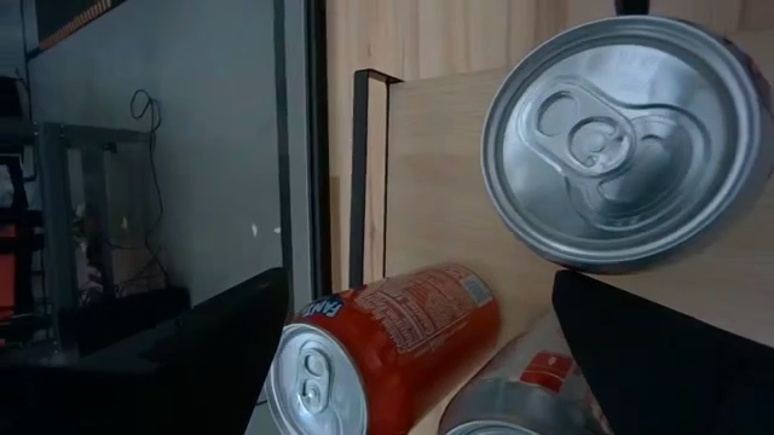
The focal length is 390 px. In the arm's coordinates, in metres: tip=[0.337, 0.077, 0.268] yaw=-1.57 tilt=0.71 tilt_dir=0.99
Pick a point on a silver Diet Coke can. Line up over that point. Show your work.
Silver Diet Coke can: pixel (527, 398)
Where the gripper would land: (544, 258)
Error right in the picture ≈ 0.023 m (as if seen from straight overhead; perspective puts the point's pixel left of the landing spot)
Error up in the picture ≈ -0.031 m
Picture right, in the arm's axes = (cos(yaw), sin(yaw)) = (cos(-1.57), sin(-1.57)) = (0.001, -1.000)
Picture up, in the arm's axes = (-sin(yaw), cos(yaw)) = (1.000, 0.001)
Move = error right * picture right + error up * picture up = 0.023 * (0.001, -1.000) + (-0.031) * (1.000, 0.001) = (-0.031, -0.023) m
Goal = tip + move = (0.337, 0.077) + (-0.031, -0.023) = (0.306, 0.054) m
Distance to move = sqrt((-0.031)^2 + (-0.023)^2) = 0.039 m
Already lined up (within 0.02 m)? 0.039 >= 0.02, so no
